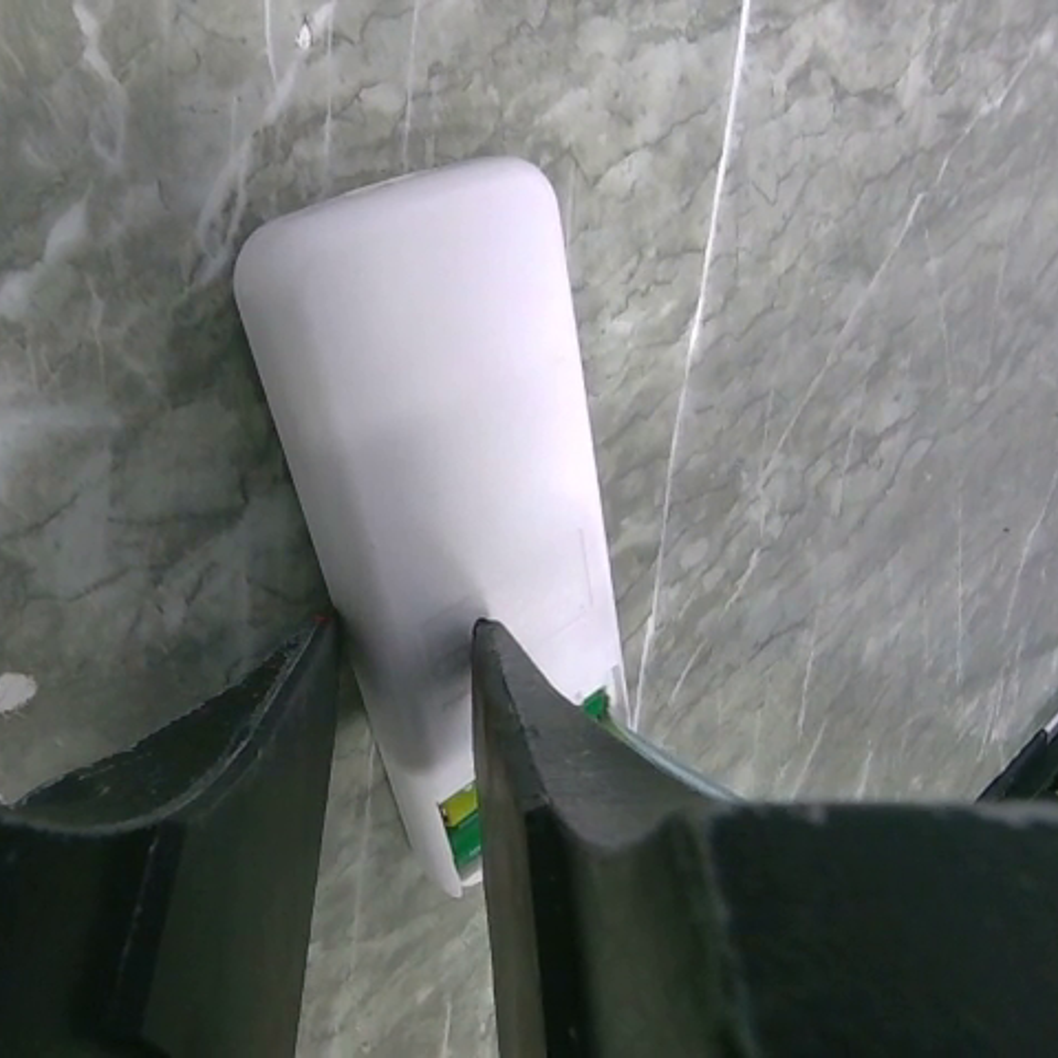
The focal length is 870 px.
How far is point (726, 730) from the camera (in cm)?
23.9
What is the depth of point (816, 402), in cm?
22.5
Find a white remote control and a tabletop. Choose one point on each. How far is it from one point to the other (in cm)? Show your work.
White remote control: pixel (422, 441), depth ≈ 13.4 cm
Tabletop: pixel (884, 331), depth ≈ 23.6 cm
Gap in the image plane ≈ 13.2 cm
Depth gap = 23.6 - 13.4 = 10.2 cm
Total distance = sqrt(gap in the image plane^2 + depth gap^2) = sqrt(13.2^2 + 10.2^2) = 16.7 cm
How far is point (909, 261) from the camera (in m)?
0.235
